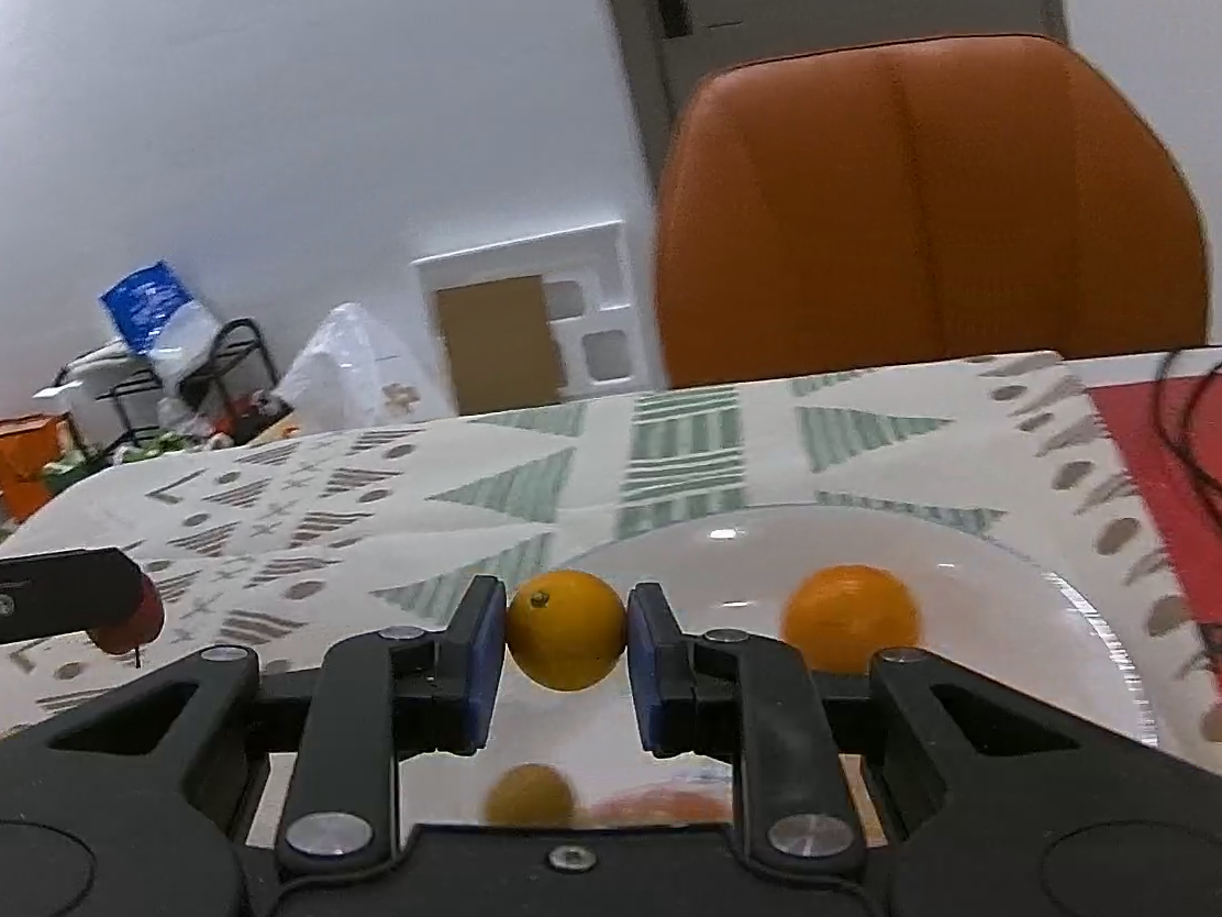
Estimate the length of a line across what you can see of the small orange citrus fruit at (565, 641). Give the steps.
True span ≈ 2.0 cm
Endpoints: (565, 569), (565, 692)
Apparent span = 692 − 569 = 123 px
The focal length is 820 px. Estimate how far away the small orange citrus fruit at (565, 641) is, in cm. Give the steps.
Distance from the camera = focal length × true span / apparent span = 820 × 2.0 / 123 = 13.3 cm
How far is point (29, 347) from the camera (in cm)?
212.8
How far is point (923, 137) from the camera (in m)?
0.623
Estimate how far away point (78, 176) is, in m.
1.836
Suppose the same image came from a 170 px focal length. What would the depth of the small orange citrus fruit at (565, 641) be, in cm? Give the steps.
Distance from the camera = focal length × true span / apparent span = 170 × 2.0 / 123 = 2.8 cm
